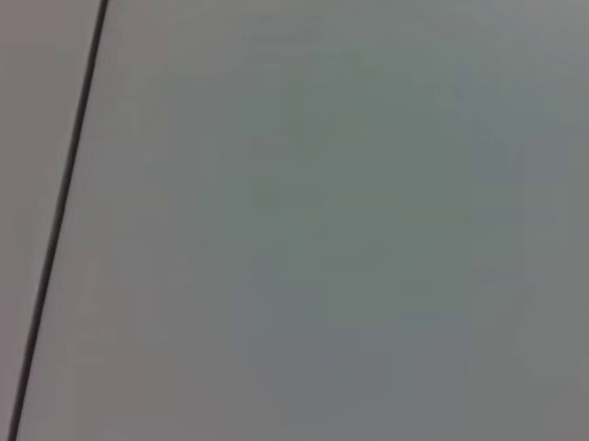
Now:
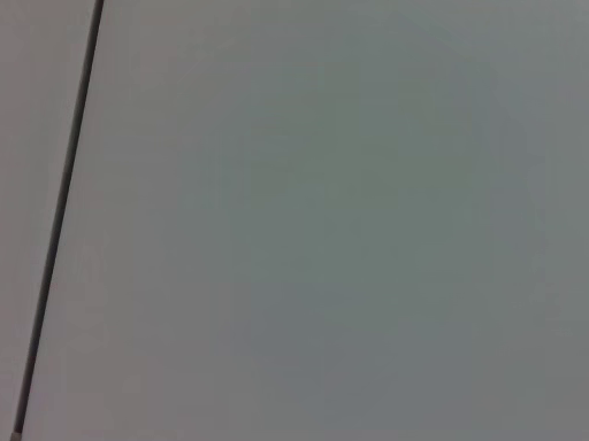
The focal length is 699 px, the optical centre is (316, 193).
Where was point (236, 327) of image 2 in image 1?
[227, 416]
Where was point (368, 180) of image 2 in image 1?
[362, 262]
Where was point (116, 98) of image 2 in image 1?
[109, 180]
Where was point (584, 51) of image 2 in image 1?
[575, 133]
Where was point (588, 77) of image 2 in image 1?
[579, 159]
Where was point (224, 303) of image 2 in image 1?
[216, 391]
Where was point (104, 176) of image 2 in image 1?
[95, 259]
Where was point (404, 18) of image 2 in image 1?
[396, 102]
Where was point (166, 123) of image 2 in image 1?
[159, 205]
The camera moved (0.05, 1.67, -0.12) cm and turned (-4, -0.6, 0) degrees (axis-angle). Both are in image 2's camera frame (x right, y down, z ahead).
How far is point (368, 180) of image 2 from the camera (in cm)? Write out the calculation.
In image 1: (362, 262)
Lens distortion: small
With the camera's turn undone = (362, 262) rotated by (4, 0.6, 0) degrees = (369, 213)
Parallax in y = 213 − 180 = 33 px
Pixels from centre = 213 − 193 = 20 px
Depth = (focal length × move down − pixels from centre × move ahead) ÷ parallax = (699 × 1.67 − 20 × (-0.12)) ÷ 33 = (1167.33 − (-2.4)) ÷ 33 = 1169.73 ÷ 33 = 35.4 cm
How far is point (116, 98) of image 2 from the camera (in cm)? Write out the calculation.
In image 1: (109, 180)
Lens distortion: small
With the camera's turn undone = (109, 180) rotated by (4, 0.6, 0) degrees = (116, 131)
Parallax in y = 131 − 98 = 33 px
Pixels from centre = 131 − 193 = -62 px
Depth = (focal length × move down − pixels from centre × move ahead) ÷ parallax = (699 × 1.67 − (-62) × (-0.12)) ÷ 33 = (1167.33 − 7.44) ÷ 33 = 1159.89 ÷ 33 = 35.1 cm
